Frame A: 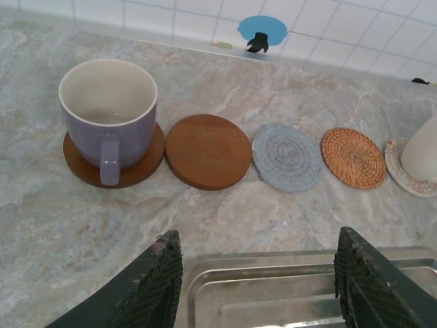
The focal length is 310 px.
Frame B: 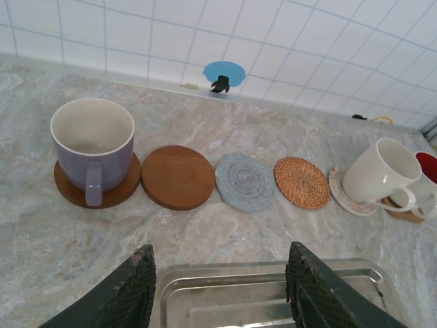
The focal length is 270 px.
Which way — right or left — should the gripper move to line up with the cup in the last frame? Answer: Left.
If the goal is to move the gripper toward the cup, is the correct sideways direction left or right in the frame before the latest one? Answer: Left.
